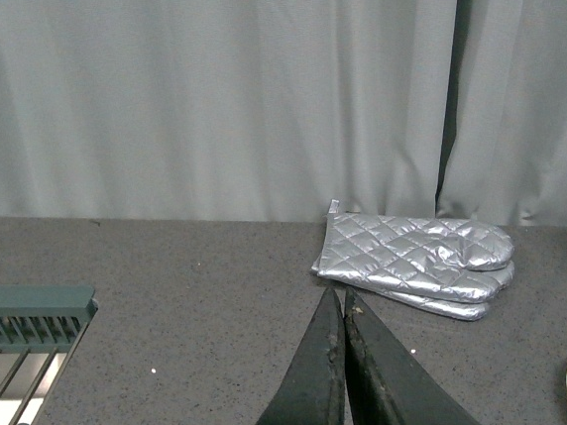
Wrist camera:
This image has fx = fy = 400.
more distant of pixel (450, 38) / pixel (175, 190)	pixel (175, 190)
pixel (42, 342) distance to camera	45 cm
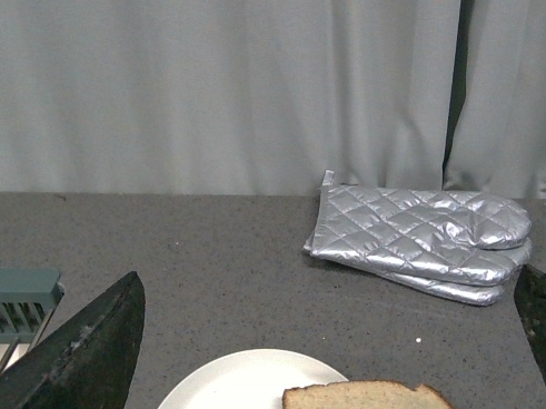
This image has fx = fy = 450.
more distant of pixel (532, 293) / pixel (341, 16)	pixel (341, 16)
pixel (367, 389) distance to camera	36 cm
